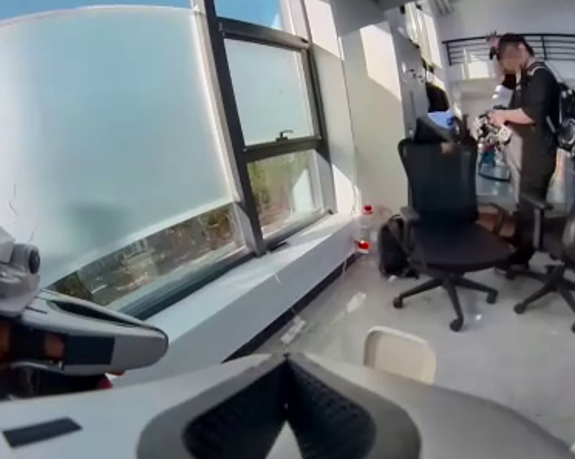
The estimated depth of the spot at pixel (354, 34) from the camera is 136.2 centimetres.
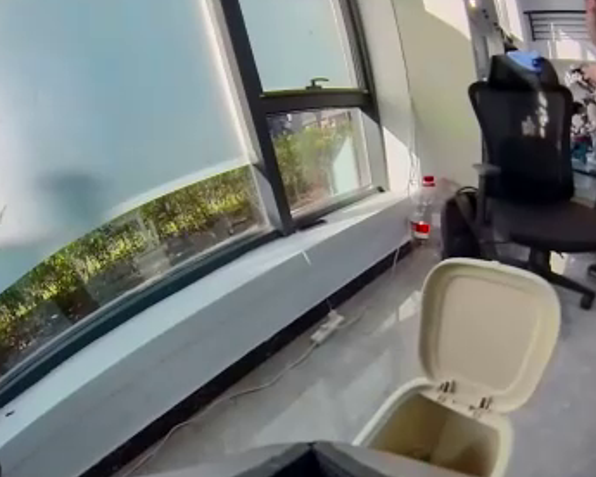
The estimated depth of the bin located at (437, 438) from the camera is 38.2 centimetres.
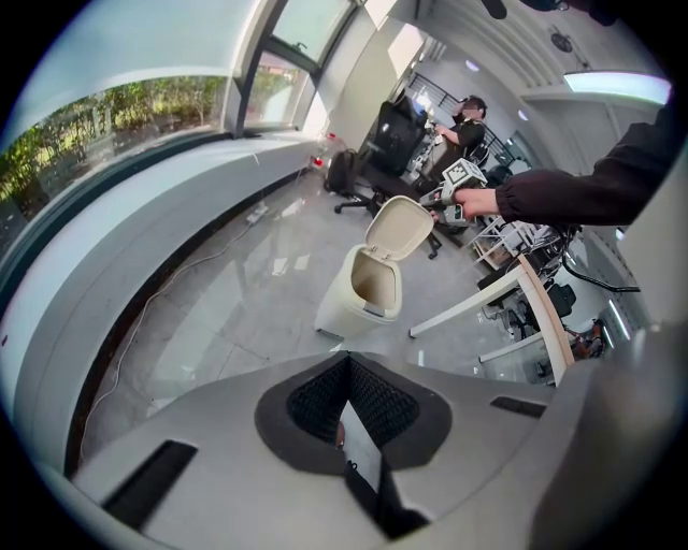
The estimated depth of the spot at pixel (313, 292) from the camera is 84.4 centimetres.
